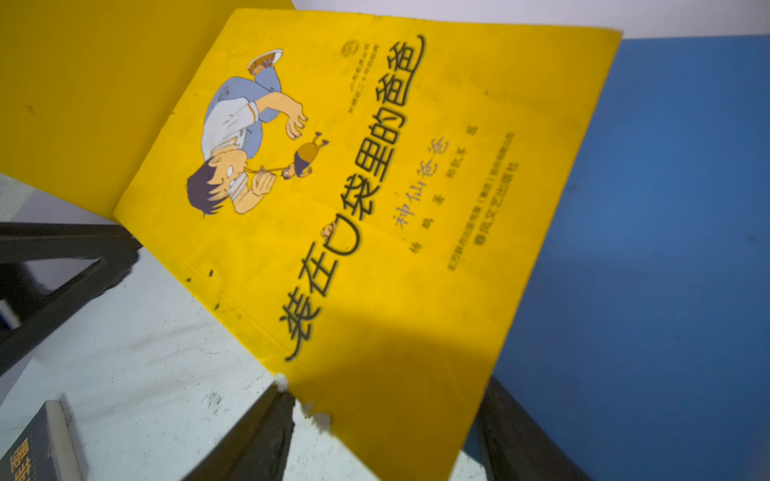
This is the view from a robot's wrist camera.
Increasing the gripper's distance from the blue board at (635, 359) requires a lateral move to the left.
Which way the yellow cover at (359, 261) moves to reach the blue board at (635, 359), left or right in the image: right.
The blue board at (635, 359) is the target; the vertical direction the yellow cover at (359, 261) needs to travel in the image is down.
